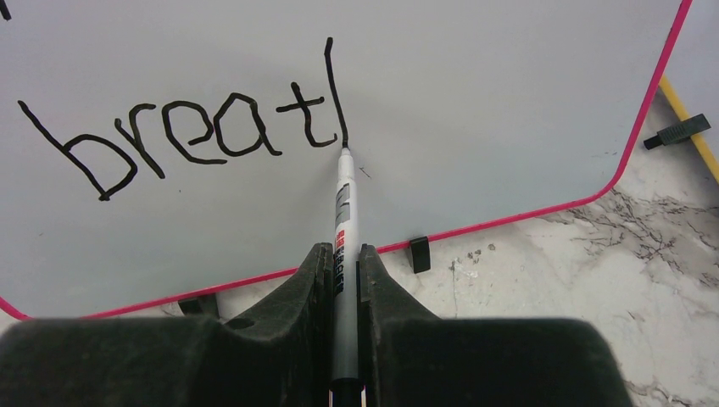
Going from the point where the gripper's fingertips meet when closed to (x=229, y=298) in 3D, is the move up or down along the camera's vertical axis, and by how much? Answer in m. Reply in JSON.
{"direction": "down", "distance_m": 0.050}

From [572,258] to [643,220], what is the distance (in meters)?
0.073

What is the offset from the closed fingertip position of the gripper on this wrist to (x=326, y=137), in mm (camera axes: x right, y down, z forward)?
(-13, -55, 48)

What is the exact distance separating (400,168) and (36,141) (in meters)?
0.183

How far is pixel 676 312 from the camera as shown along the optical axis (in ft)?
0.941

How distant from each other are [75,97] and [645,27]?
0.281m

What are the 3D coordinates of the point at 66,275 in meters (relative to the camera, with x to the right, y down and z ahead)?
(-0.181, 0.042, 0.223)

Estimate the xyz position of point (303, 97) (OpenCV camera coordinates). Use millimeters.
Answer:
(-28, -54, 181)

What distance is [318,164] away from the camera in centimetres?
20.7

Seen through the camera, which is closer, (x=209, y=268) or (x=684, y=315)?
(x=209, y=268)

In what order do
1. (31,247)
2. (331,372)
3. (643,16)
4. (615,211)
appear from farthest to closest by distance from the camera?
(615,211), (31,247), (643,16), (331,372)

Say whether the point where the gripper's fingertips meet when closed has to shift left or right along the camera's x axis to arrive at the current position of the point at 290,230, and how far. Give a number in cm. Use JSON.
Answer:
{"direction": "left", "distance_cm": 3.9}

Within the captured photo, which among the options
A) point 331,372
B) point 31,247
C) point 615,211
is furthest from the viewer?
point 615,211

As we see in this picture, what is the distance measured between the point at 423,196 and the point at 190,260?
0.506 feet

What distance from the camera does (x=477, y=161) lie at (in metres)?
0.225

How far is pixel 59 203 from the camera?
19.3 cm

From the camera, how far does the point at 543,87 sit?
201 millimetres

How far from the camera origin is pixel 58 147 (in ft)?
0.572

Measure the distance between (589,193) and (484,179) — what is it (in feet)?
0.297

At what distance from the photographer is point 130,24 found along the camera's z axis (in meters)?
0.148

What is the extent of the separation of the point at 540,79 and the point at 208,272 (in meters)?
0.232

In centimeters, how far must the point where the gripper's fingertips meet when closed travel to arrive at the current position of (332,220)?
8.7

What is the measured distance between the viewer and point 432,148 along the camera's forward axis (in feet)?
0.702

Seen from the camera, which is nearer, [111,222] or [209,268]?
[111,222]

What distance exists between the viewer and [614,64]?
20.0cm

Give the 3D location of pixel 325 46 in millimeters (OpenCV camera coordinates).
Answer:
(-16, -73, 167)

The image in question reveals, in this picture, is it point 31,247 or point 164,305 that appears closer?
point 31,247
